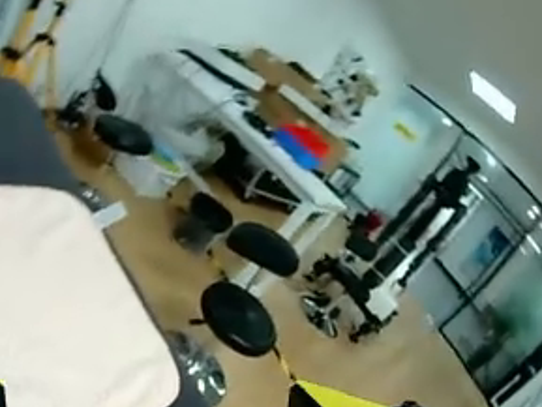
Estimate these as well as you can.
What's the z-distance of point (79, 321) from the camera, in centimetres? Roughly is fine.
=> The depth is 35 centimetres.
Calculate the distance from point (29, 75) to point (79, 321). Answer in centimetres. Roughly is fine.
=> About 197 centimetres.
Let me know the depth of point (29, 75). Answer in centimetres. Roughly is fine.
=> Depth: 177 centimetres.
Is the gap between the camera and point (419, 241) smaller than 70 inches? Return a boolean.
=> False
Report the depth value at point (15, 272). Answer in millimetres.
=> Approximately 341 millimetres.
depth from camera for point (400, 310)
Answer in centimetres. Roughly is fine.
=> Its depth is about 374 centimetres.
